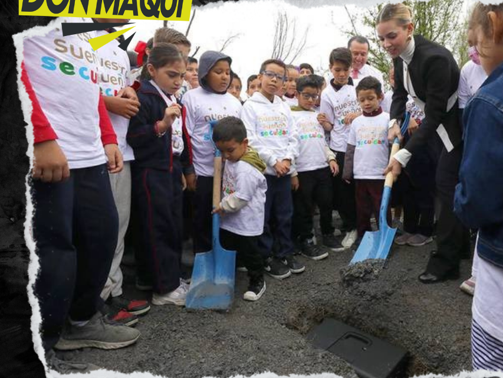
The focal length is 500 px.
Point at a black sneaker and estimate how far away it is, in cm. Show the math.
Location: (68, 364)
Edge pixels: (45, 358), (102, 368)
Size in pixels = √((102 − 45)² + (368 − 358)²) = 58 px
Actual size ≈ 21.3 cm
Distance = focal length × actual size / size in pixels = 500 × 21.3 / 58 = 183.6 cm
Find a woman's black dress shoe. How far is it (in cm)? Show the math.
Location: (438, 278)
Edge pixels: (418, 279), (459, 275)
Size in pixels = √((459 − 418)² + (279 − 275)²) = 41 px
Actual size ≈ 24.4 cm
Distance = focal length × actual size / size in pixels = 500 × 24.4 / 41 = 297.6 cm
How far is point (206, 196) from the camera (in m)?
3.09
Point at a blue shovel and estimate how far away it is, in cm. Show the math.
Location: (213, 263)
Edge pixels: (210, 308), (219, 151)
Size in pixels = √((219 − 210)² + (308 − 151)²) = 157 px
Actual size ≈ 90.4 cm
Distance = focal length × actual size / size in pixels = 500 × 90.4 / 157 = 287.9 cm
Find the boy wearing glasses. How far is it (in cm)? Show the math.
Location: (279, 166)
Edge pixels: (268, 61), (283, 277)
Size in pixels = √((283 − 268)² + (277 − 61)²) = 217 px
Actual size ≈ 142.5 cm
Distance = focal length × actual size / size in pixels = 500 × 142.5 / 217 = 328.3 cm
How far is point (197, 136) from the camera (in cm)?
307.6
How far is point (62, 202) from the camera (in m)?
1.85
